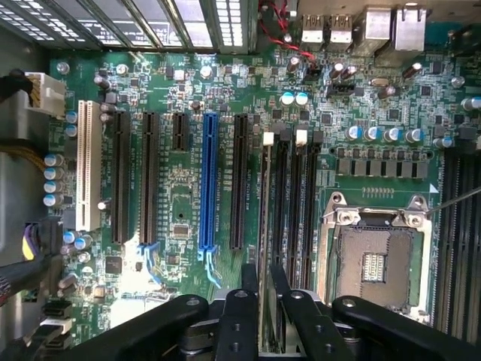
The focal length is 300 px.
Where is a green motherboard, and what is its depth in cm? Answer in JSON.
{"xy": [179, 196], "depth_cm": 20.6}
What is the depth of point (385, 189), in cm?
20.1
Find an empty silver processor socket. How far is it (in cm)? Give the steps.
Position in the image: (374, 263)
Endpoints: (319, 251), (429, 256)
Size in the image = √((429 - 319)² + (256 - 251)²) = 110 px
Actual size ≈ 7.6 cm
Depth = focal length · actual size / size in the image = 300 · 7.6 / 110 = 20.7 cm
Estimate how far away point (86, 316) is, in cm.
21.1
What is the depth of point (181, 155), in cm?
20.6
